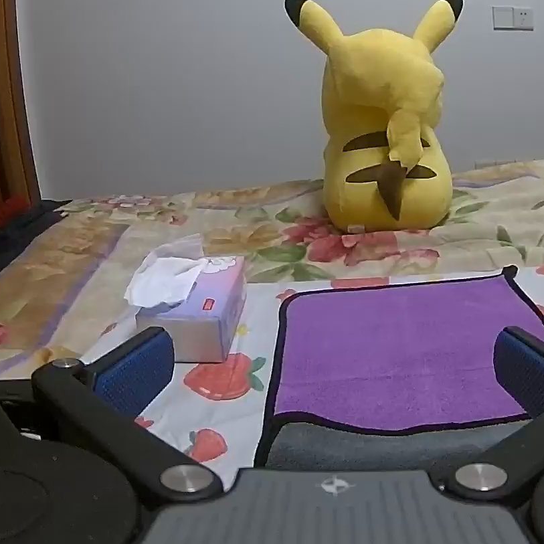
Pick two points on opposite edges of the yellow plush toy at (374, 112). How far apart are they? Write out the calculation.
Physical size: about 36.4 cm
Opposite edges: (373, 29), (377, 230)
Size in pixels = sqrt((377 - 373)^2 + (230 - 29)^2) = 201 px
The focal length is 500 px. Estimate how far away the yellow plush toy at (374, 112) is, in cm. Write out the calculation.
Depth = focal length * physical size / size in pixels = 500 * 36.4 / 201 = 90.5 cm
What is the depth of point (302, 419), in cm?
36.8
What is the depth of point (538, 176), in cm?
111.8
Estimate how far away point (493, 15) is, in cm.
177.9
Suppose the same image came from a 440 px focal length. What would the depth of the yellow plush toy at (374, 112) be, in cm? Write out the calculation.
Depth = focal length * physical size / size in pixels = 440 * 36.4 / 201 = 79.7 cm
